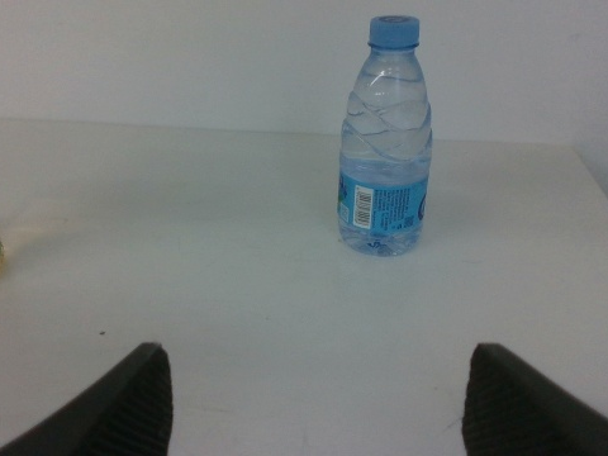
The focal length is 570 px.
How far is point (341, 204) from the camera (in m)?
0.424
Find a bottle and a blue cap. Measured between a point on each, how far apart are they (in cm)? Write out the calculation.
Bottle: pixel (385, 153), depth ≈ 38.2 cm
Blue cap: pixel (394, 29), depth ≈ 34.8 cm
Gap in the image plane ≈ 7.1 cm
Depth gap = 38.2 - 34.8 = 3.4 cm
Straight-line distance = √(gap in the image plane² + depth gap²) = √(7.1² + 3.4²) = 7.9 cm
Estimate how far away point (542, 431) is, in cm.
8.6
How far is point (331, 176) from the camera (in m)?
0.554
